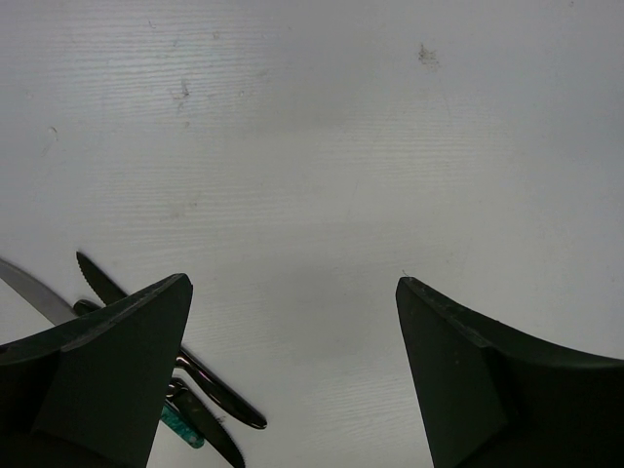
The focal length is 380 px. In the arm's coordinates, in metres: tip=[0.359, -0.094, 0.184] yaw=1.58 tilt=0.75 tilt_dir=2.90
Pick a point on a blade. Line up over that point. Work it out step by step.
Blade: at (37, 294)
Where the gripper would land: (255, 228)
Gap right in the image ≈ -0.164 m
Gap up in the image ≈ -0.046 m
Image right, in the arm's axes = (cos(yaw), sin(yaw)) = (cos(1.58), sin(1.58)) = (-0.009, 1.000)
Image up, in the arm's axes = (-sin(yaw), cos(yaw)) = (-1.000, -0.009)
Move = gap right * image right + gap up * image up = -0.164 * (-0.009, 1.000) + (-0.046) * (-1.000, -0.009) = (0.047, -0.164) m
New position = tip + move = (0.359, -0.094) + (0.047, -0.164) = (0.406, -0.258) m
Length of the move = sqrt(0.047^2 + (-0.164)^2) = 0.171 m
Lined up to begin with (within 0.02 m)? 0.171 >= 0.02, so no
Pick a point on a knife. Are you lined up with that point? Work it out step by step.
Knife: at (217, 390)
Where the gripper would land: (255, 228)
Gap right in the image ≈ -0.035 m
Gap up in the image ≈ -0.141 m
Image right, in the arm's axes = (cos(yaw), sin(yaw)) = (cos(1.58), sin(1.58)) = (-0.009, 1.000)
Image up, in the arm's axes = (-sin(yaw), cos(yaw)) = (-1.000, -0.009)
Move = gap right * image right + gap up * image up = -0.035 * (-0.009, 1.000) + (-0.141) * (-1.000, -0.009) = (0.141, -0.034) m
New position = tip + move = (0.359, -0.094) + (0.141, -0.034) = (0.500, -0.128) m
Length of the move = sqrt(0.141^2 + (-0.034)^2) = 0.145 m
Lined up (within 0.02 m)? 0.145 >= 0.02, so no
